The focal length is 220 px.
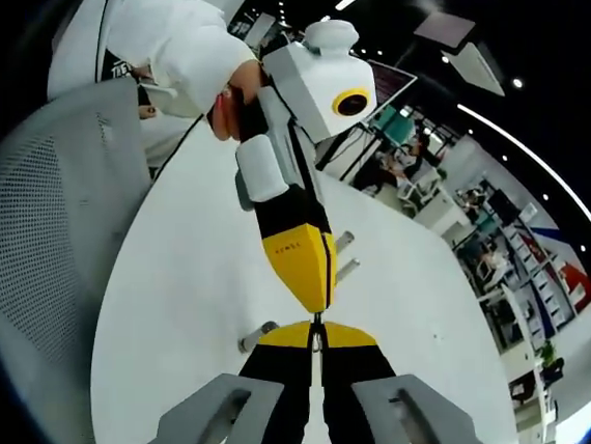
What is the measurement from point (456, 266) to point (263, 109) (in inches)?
41.67

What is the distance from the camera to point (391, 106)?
1.591m

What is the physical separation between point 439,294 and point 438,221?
285.0cm

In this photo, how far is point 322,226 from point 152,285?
19.2cm

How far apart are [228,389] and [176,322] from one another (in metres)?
0.179

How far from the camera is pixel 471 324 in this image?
0.513m

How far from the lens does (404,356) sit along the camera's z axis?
297mm

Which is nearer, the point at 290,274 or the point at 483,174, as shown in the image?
the point at 290,274

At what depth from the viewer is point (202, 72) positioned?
13.0 cm

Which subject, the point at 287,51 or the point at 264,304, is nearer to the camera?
the point at 287,51

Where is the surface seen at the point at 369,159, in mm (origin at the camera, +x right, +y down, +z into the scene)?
(820, -703, 2286)

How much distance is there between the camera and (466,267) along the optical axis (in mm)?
3081

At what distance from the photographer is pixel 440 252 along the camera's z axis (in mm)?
764

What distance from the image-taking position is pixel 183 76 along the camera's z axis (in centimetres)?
13.1

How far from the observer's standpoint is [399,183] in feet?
7.631

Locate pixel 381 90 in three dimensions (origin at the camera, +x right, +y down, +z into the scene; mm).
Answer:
(278, -439, 598)

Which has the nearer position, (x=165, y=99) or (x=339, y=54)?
(x=339, y=54)

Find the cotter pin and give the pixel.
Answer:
(318, 335)
